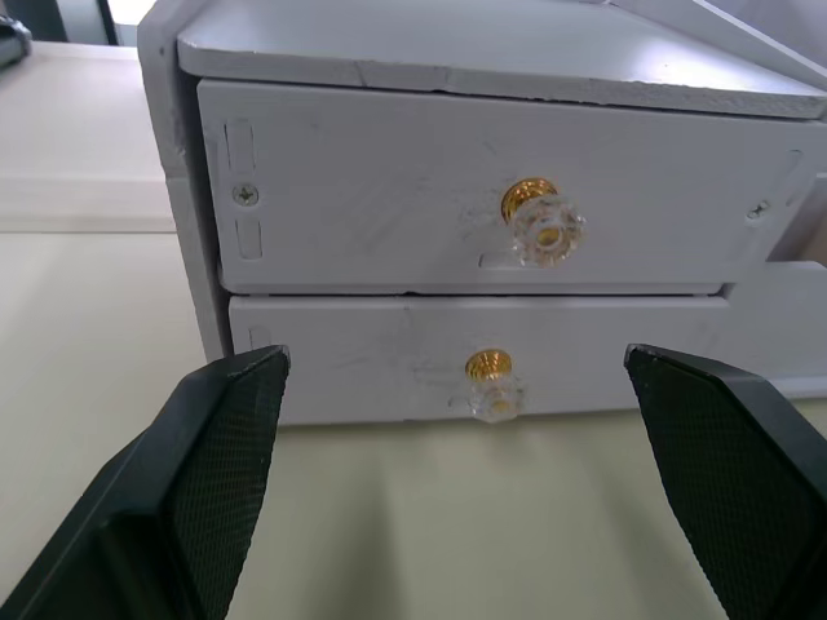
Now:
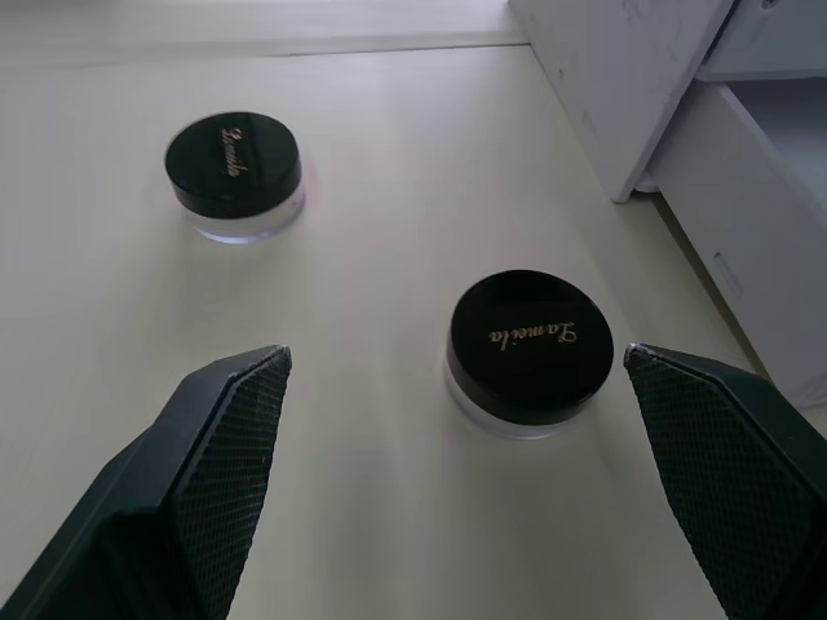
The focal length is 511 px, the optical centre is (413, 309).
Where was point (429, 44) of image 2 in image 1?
[156, 221]
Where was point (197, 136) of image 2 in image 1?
out of view
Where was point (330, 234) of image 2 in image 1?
out of view
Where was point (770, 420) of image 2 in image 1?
on the gripper
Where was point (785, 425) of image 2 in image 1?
on the gripper
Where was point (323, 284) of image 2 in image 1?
out of view
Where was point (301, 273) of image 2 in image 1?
out of view
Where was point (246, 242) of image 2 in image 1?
out of view
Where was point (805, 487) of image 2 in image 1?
on the gripper
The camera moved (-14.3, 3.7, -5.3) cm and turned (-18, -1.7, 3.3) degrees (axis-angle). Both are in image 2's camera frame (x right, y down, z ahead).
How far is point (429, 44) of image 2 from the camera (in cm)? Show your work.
Same point in image 1: (156, 221)
Lens distortion: small
Without the rotation = (156, 221) rotated by (18, 1.7, -3.3) degrees = (139, 60)
Shift in x = 139 − 429 = -290 px
Pixels from centre = 139 − 413 = -274 px
Depth = (focal length × move right − pixels from centre × move ahead) / shift = (511 × (-14.3) − (-274) × (-5.3)) / (-290) = (-7307.3 − 1452.2) / (-290) = -8759.5 / (-290) = 30.2 cm
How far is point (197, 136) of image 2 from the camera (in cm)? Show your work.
Same point in image 1: out of view, so can't triangulate
Depth ≈ 20.2 cm
